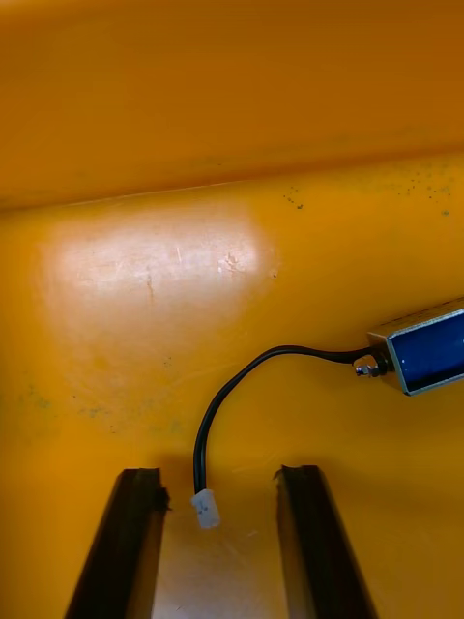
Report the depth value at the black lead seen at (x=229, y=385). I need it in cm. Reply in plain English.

It's 10.7 cm away.

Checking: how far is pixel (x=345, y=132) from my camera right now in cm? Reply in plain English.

Somewhere near 8.4 cm.

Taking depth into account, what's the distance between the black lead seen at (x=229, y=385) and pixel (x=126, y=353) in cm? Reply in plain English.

Best guess: 3.2 cm.

